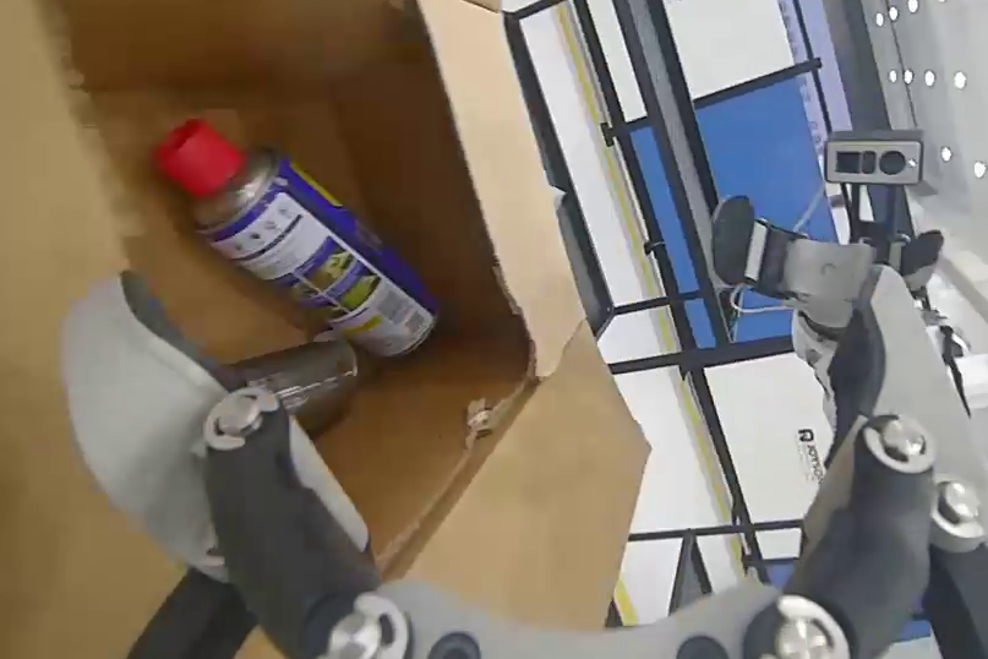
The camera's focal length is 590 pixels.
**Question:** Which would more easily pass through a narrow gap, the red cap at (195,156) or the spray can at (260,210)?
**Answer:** The red cap.

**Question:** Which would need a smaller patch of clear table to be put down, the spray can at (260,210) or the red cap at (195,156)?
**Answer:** The red cap.

